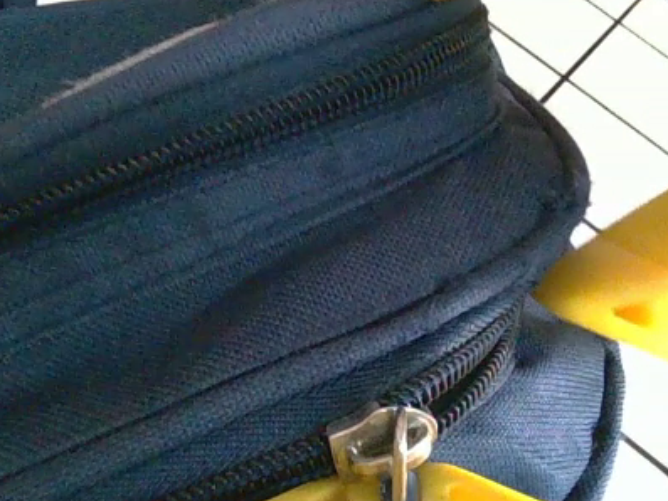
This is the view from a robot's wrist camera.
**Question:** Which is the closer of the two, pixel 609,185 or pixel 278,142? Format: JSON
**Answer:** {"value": "pixel 278,142"}

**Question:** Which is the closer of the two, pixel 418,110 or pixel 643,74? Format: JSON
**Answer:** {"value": "pixel 418,110"}

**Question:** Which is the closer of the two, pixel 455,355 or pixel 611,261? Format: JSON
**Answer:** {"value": "pixel 455,355"}

